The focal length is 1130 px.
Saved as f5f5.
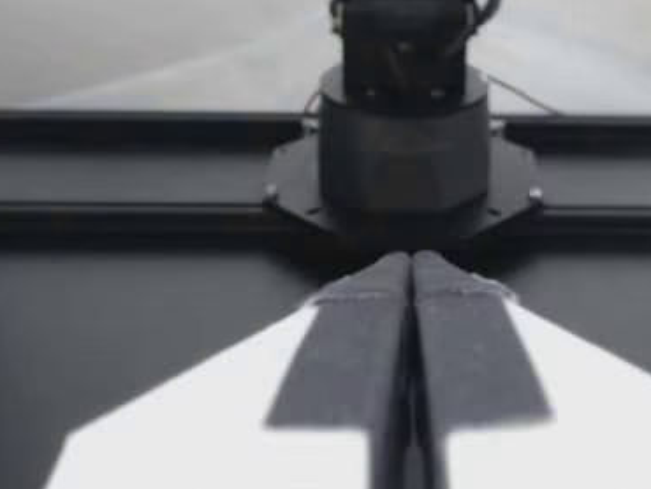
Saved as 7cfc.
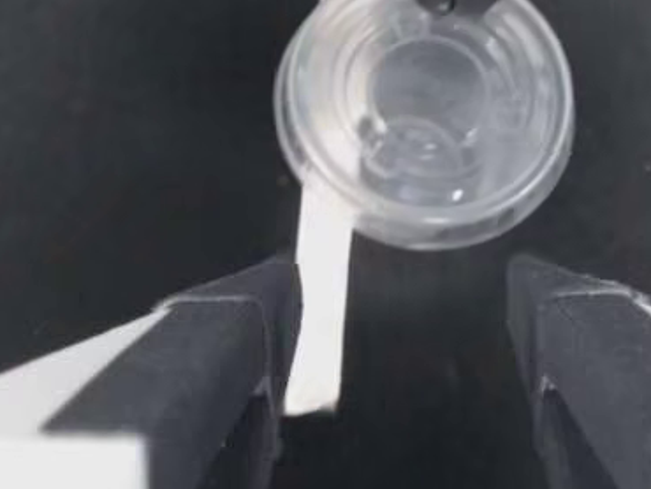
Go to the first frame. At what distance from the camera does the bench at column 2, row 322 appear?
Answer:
713mm
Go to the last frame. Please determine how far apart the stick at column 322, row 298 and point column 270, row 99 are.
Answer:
37mm
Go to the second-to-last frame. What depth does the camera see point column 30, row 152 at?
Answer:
934mm
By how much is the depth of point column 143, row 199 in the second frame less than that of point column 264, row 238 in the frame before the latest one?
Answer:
596mm
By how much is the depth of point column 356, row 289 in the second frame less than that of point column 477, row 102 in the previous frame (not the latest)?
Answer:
553mm
